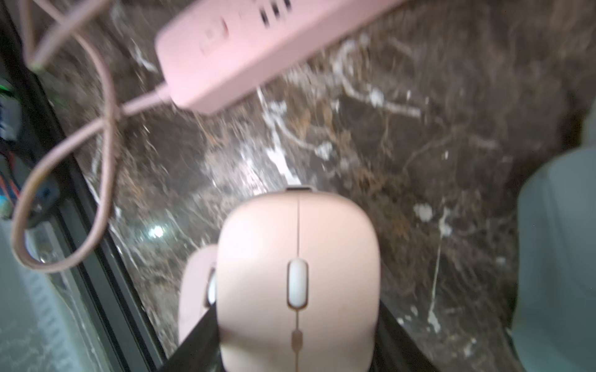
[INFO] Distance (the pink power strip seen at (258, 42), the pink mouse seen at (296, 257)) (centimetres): 9.9
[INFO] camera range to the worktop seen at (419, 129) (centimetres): 11.2
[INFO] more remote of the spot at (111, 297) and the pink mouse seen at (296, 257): spot at (111, 297)
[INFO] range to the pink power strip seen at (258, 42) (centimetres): 10.6
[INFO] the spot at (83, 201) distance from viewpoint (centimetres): 18.7
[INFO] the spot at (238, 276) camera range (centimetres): 6.8
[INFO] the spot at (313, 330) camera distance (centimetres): 6.8
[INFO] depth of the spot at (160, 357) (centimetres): 17.1
